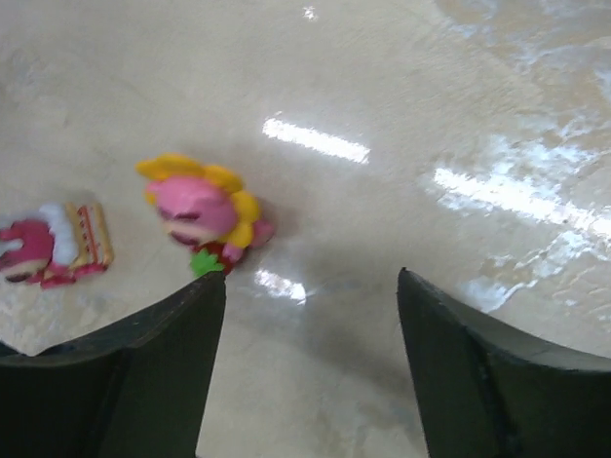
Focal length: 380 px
### whether the spot at pixel column 120, row 313 is farther from the viewer than the spot at pixel column 342, row 72
yes

### Give the 3D distance separating the spot at pixel column 342, row 72 and the spot at pixel column 367, row 318.
Best guess: 12.2 centimeters.

### Report the depth value at the spot at pixel column 367, row 318.
18.5 centimeters or so.

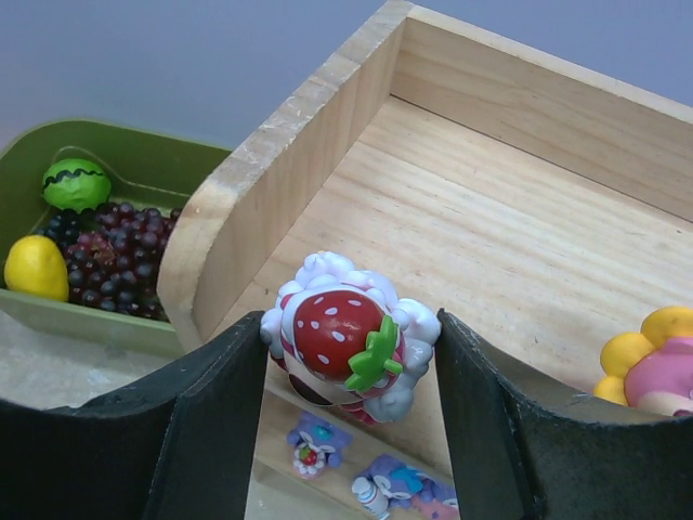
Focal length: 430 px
### whether the spot at pixel column 353, row 319 is farther from the viewer than the spot at pixel column 60, row 153
no

### Give the 3D distance separating the spot at pixel column 60, row 153 and the spot at pixel column 12, row 165.
Best guess: 6.6 centimeters.

### Report the depth value at the spot at pixel column 89, row 115.
58.9 centimeters or so.

